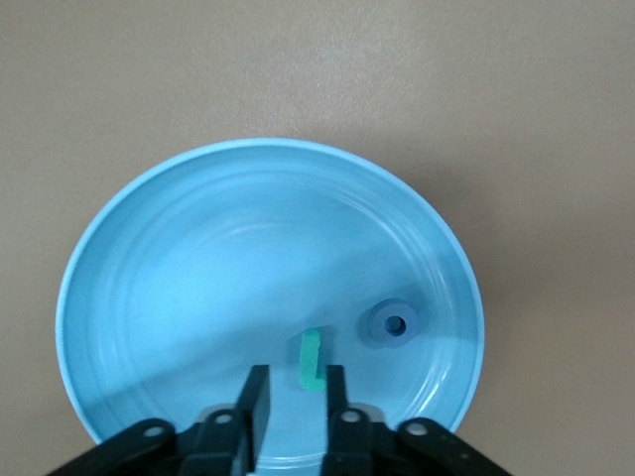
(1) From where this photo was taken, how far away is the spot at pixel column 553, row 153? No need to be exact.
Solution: around 19 cm
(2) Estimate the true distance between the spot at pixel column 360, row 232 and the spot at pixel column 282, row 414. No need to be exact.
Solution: around 11 cm
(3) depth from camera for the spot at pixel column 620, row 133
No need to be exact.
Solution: around 19 cm
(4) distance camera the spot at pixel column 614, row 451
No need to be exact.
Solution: around 22 cm
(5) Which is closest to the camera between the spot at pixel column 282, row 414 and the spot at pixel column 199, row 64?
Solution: the spot at pixel column 199, row 64
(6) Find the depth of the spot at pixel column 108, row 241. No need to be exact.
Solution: around 17 cm
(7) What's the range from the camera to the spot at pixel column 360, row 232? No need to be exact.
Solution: around 18 cm
